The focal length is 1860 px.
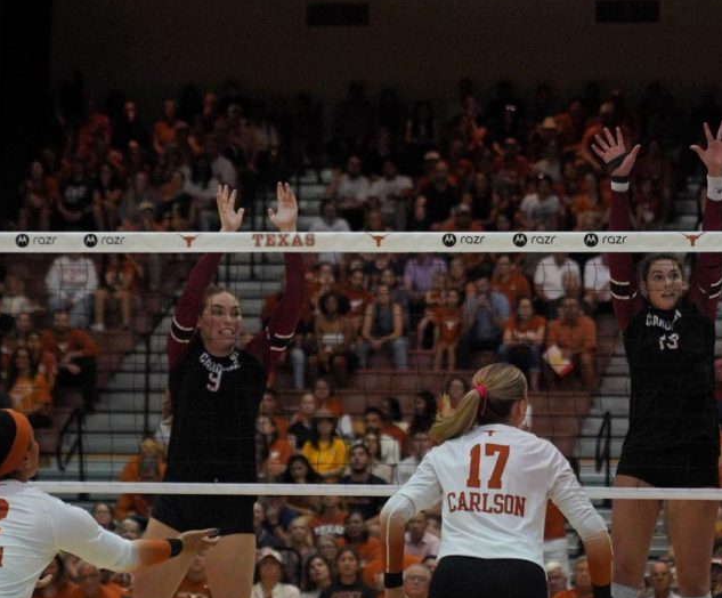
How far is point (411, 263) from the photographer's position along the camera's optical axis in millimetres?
19246

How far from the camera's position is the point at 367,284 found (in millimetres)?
18484

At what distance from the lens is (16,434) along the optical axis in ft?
23.3

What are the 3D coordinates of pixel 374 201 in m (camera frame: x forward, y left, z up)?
(21.24, -0.16, 1.11)

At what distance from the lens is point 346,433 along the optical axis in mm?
16636

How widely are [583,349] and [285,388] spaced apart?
342 cm

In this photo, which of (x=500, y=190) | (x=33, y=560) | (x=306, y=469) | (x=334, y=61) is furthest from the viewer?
(x=334, y=61)

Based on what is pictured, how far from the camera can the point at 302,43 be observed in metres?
25.1

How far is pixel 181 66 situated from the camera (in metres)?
25.4

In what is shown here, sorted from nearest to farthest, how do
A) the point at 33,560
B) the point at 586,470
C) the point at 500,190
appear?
the point at 33,560
the point at 586,470
the point at 500,190

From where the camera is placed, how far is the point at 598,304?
18541mm

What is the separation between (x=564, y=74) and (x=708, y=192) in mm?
15141

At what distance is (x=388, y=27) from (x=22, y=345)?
9.05 meters

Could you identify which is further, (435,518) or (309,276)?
(309,276)

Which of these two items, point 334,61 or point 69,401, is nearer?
point 69,401

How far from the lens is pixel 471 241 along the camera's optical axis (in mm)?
10201

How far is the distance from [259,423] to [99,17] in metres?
10.8

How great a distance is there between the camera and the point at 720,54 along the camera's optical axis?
78.7 ft

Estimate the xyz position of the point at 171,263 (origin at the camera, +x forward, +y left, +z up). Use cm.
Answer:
(1993, 201, 38)

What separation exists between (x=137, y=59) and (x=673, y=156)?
7892 millimetres

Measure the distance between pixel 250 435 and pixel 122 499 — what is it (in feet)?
22.0

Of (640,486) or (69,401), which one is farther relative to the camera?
(69,401)

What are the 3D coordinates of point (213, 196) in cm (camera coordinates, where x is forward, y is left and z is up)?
(2225, 174, 121)
